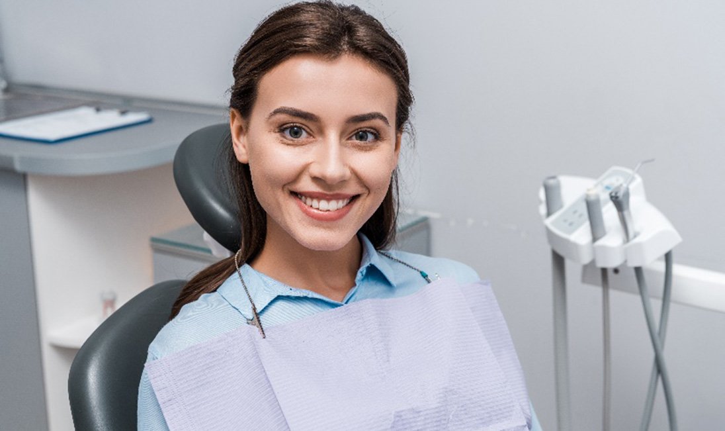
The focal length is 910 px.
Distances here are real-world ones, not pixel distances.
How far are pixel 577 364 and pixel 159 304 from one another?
3.14ft

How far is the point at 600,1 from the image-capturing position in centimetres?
164

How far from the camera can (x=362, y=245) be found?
3.86ft

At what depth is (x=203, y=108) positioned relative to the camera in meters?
2.27

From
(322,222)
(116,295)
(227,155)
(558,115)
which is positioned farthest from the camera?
(116,295)

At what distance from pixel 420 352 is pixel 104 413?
1.19 feet

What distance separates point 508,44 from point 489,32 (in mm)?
48

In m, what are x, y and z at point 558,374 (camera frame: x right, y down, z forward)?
(0.31, 0.25, 1.45)

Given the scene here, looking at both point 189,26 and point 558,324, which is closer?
point 558,324

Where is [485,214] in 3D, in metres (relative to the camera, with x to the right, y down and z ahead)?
(0.25, 0.00, 1.87)

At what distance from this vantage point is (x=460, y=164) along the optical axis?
188 centimetres

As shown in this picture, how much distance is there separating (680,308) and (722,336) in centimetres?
9

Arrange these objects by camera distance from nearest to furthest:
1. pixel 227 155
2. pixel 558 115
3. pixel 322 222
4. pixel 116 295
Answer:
pixel 322 222 < pixel 227 155 < pixel 558 115 < pixel 116 295

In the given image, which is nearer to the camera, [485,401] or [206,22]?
[485,401]

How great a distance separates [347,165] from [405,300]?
0.22m

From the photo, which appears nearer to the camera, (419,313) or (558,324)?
(419,313)

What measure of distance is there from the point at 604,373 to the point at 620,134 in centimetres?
47

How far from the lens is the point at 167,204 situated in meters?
2.19

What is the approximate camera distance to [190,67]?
7.38 feet

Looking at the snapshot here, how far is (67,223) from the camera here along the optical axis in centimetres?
199

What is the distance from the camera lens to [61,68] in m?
2.51

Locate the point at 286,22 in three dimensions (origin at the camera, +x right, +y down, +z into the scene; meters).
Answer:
(-0.08, -0.21, 1.00)

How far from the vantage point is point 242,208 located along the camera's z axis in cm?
112
